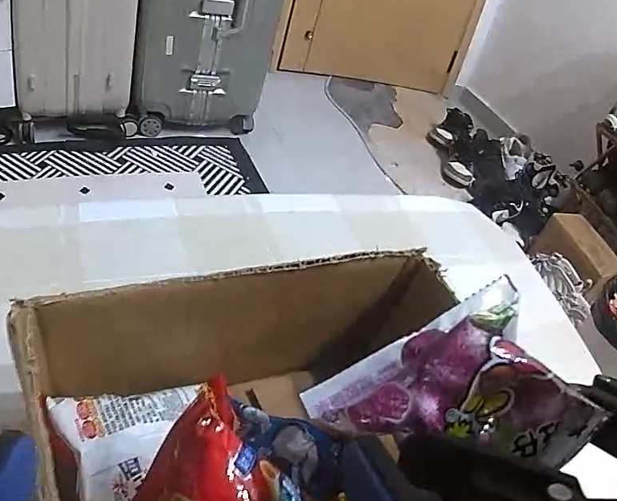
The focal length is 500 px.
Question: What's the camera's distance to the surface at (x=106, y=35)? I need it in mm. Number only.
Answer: 1325

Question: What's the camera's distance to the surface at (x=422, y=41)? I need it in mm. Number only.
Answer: 2389

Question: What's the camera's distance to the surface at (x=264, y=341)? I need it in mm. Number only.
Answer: 313

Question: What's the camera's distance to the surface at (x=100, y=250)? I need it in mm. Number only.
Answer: 399

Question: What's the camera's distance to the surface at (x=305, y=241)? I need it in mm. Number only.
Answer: 495

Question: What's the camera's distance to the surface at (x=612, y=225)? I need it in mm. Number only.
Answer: 1637

